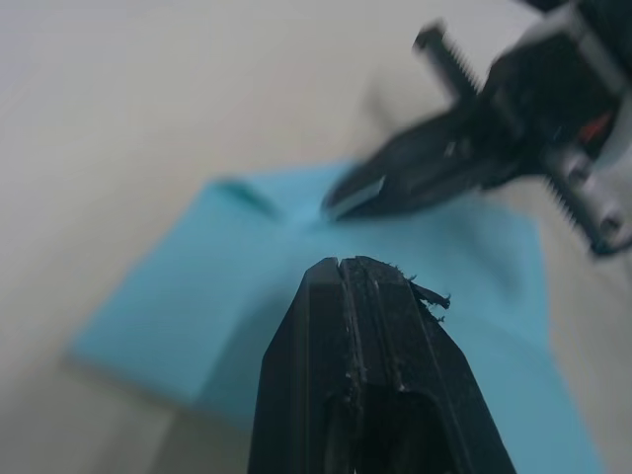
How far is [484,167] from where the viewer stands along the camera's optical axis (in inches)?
5.71

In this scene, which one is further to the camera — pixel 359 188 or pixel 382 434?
pixel 359 188

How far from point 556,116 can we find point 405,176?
57 millimetres

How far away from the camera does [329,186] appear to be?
0.530ft

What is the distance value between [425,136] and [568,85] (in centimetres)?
5.0

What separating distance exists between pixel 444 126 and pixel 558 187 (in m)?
0.046

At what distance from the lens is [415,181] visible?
142mm

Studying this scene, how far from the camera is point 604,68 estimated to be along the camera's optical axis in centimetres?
12.8

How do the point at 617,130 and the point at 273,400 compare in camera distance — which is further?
the point at 617,130

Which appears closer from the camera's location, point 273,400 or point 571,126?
point 273,400

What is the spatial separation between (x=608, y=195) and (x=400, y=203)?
73 mm

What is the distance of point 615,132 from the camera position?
13.6cm

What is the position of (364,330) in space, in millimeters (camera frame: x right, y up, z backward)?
(8, -15, -63)

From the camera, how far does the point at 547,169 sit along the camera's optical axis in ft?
0.461

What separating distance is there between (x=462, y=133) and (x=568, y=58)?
41mm

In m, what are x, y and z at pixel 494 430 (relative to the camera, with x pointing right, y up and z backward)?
(0.026, -0.028, -0.056)

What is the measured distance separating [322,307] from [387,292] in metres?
0.012

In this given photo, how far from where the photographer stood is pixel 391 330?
6.3cm

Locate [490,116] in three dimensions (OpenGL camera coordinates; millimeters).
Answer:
(66, 46, -147)

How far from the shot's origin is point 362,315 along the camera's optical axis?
0.066m

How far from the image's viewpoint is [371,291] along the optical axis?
0.069m
